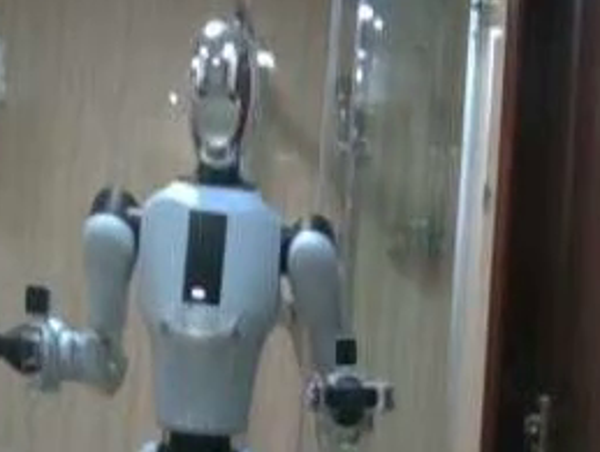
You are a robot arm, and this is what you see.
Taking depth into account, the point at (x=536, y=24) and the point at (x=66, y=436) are 7.1 feet apart.
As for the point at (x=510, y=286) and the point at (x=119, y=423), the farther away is the point at (x=119, y=423).
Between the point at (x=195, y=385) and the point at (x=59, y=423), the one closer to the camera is the point at (x=195, y=385).
